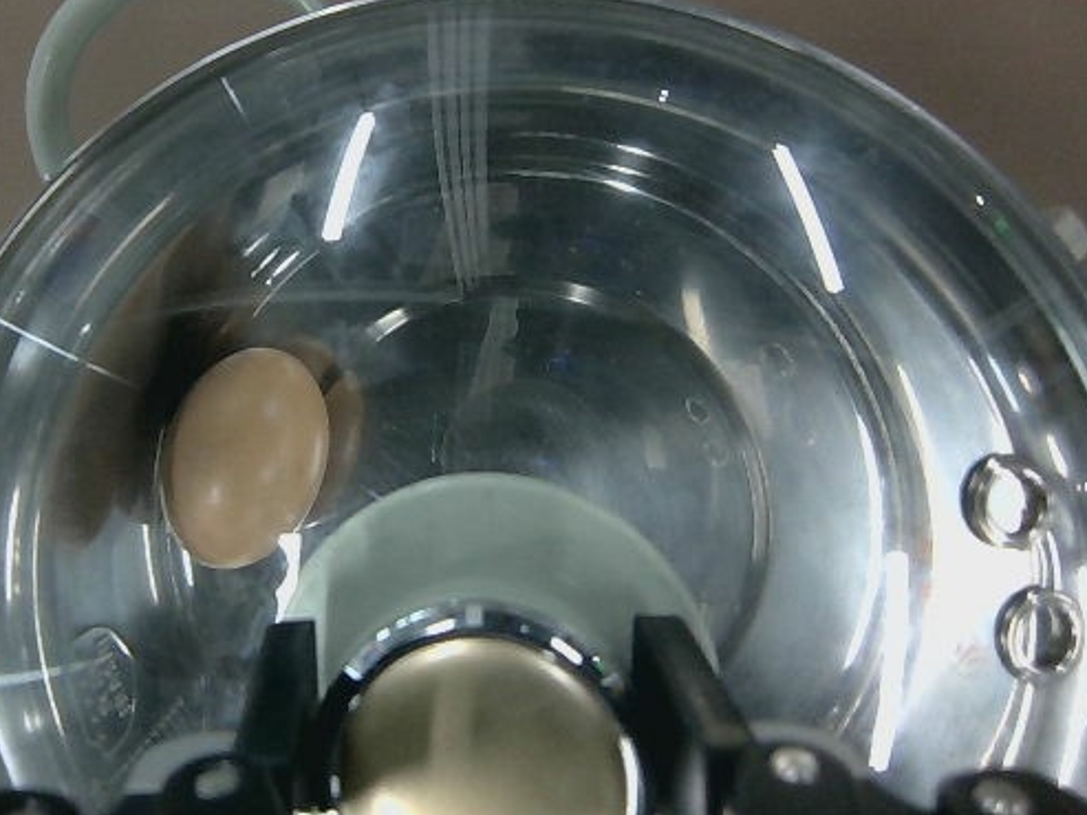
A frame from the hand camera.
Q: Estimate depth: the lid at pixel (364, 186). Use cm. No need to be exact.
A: Approximately 24 centimetres.
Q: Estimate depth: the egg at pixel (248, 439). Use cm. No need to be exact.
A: Approximately 26 centimetres.
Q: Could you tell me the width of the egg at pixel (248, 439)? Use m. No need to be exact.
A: Approximately 0.04 metres.
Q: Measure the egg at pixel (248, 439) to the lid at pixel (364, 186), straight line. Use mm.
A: Approximately 73 millimetres.
